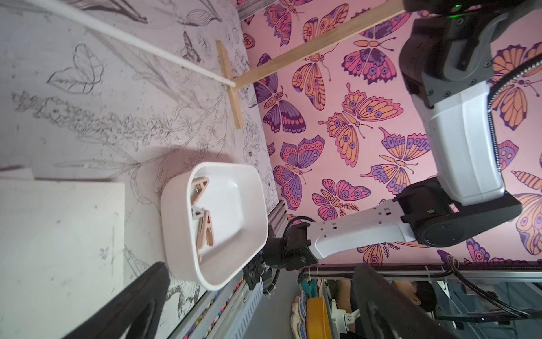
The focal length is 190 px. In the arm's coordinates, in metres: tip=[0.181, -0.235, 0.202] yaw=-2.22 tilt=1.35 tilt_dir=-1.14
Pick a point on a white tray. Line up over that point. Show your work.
White tray: pixel (232, 198)
Spot straight below the gripper: (60, 282)
Gap right in the image: about 0.239 m
Gap up in the image: about 0.166 m
Image right, in the arm's axes = (cos(yaw), sin(yaw)) = (cos(-2.22), sin(-2.22)) = (-0.605, -0.797)
Image up, in the arm's axes = (-sin(yaw), cos(yaw)) = (0.797, -0.605)
Move = gap right * image right + gap up * image up = 0.239 * (-0.605, -0.797) + 0.166 * (0.797, -0.605) = (-0.012, -0.291) m
New position = tip + move = (0.181, -0.235) + (-0.012, -0.291) = (0.169, -0.526) m
Distance to move = sqrt((-0.012)^2 + (-0.291)^2) = 0.291 m
Lined up to begin with (within 0.02 m)? 0.291 >= 0.02, so no
